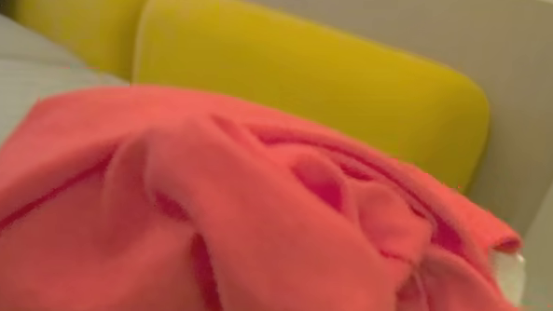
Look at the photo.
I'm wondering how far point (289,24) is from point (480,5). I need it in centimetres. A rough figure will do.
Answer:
Approx. 48cm.
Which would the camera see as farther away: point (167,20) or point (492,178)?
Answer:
Point (167,20).
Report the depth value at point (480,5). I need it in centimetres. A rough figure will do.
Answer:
Approx. 112cm.
